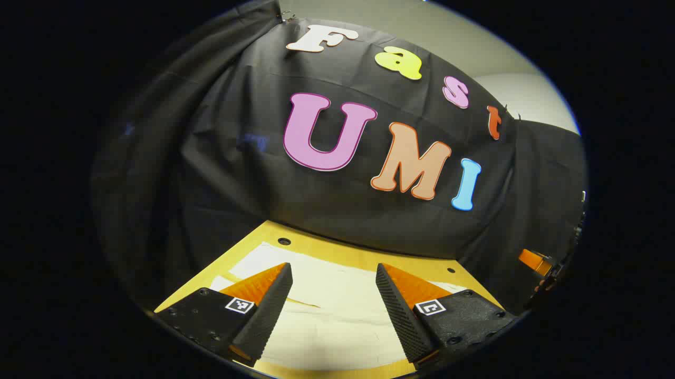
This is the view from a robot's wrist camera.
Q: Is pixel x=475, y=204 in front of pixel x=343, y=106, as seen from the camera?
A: nope
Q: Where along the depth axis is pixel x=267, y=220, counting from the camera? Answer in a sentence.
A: The camera is 67.1 cm from pixel x=267, y=220.
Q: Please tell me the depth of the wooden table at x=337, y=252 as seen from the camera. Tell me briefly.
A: Depth: 57.8 cm.
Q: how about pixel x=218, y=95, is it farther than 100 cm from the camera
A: nope
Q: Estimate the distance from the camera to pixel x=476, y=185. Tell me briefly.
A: Around 55.5 cm.
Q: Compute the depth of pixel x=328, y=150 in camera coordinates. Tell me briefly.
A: 54.2 cm.
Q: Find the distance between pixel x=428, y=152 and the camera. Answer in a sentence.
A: The depth is 54.1 cm.
